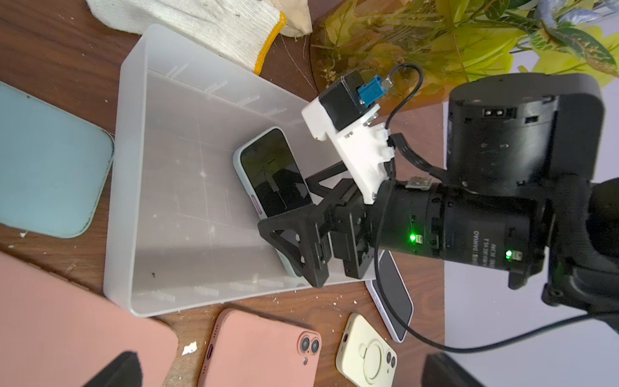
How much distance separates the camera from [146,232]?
0.729ft

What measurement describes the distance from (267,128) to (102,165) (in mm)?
175

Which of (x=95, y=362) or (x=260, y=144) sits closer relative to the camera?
(x=95, y=362)

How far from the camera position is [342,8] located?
1.191 feet

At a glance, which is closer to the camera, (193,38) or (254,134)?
(193,38)

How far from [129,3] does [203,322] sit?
25.4cm

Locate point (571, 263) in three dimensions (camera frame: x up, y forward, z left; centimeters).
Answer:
(-3.5, 17.8, -14.1)

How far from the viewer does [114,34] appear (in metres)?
0.210

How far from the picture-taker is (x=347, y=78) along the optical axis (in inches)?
8.81

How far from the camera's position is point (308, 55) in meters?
0.394

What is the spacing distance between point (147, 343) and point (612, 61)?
1.361 ft

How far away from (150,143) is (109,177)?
41mm

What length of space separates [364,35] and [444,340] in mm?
662

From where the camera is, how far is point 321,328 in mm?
385

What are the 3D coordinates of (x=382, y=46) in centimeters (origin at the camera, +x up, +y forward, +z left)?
(16.0, 35.0, -8.3)

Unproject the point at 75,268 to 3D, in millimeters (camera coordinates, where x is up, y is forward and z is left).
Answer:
(-48, 185, 161)

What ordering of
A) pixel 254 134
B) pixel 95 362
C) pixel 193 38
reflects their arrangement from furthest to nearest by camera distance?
1. pixel 254 134
2. pixel 193 38
3. pixel 95 362

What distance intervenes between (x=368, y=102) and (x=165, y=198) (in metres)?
0.179

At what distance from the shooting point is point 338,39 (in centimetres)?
37.2

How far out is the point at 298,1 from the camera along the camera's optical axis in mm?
359

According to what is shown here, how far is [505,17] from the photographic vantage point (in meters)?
0.293

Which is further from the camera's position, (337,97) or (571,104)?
(337,97)

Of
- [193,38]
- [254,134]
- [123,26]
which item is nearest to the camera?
[123,26]
